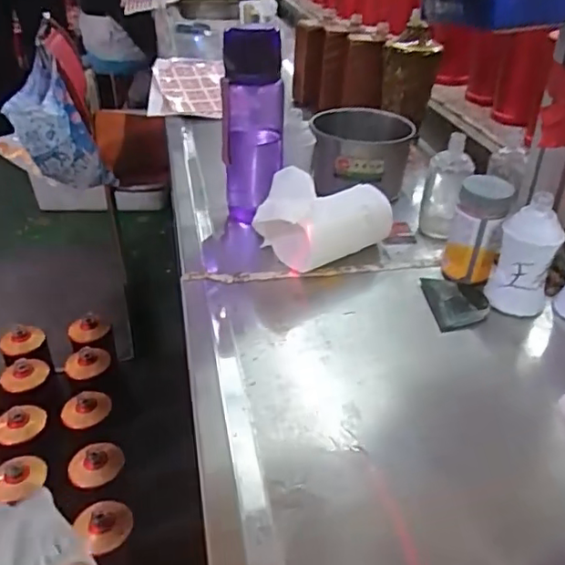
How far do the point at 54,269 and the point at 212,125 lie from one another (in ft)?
3.39

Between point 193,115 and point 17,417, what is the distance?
61.9 cm

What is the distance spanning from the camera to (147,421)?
1200 millimetres

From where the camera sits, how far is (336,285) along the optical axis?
63.5 cm

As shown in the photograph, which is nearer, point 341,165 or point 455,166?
point 455,166

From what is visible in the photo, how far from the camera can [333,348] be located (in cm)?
53.3

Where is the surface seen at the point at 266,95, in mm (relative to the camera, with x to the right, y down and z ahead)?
(-18, -212, 658)

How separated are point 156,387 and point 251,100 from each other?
31.01 inches

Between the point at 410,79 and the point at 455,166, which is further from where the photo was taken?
the point at 410,79

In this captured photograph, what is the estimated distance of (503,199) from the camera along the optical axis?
58.0 centimetres

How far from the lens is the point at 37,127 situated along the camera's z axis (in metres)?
1.26

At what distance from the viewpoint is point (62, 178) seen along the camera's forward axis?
54.10 inches

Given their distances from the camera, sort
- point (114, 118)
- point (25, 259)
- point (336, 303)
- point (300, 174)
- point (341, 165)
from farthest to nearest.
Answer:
point (25, 259)
point (114, 118)
point (341, 165)
point (300, 174)
point (336, 303)

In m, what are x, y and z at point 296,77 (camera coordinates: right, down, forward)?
(0.029, -0.418, 1.188)

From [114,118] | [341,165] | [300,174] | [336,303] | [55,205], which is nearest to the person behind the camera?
[336,303]

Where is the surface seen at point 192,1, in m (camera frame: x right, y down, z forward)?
(-0.338, -1.057, 2.185)

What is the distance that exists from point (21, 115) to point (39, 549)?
115.5 centimetres

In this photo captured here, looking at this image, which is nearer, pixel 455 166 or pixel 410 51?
pixel 455 166

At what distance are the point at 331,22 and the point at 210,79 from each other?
0.26 metres

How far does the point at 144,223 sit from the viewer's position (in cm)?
215.3

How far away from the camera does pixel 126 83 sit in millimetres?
2539

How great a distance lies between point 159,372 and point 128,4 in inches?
54.29

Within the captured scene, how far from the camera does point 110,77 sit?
8.374 ft
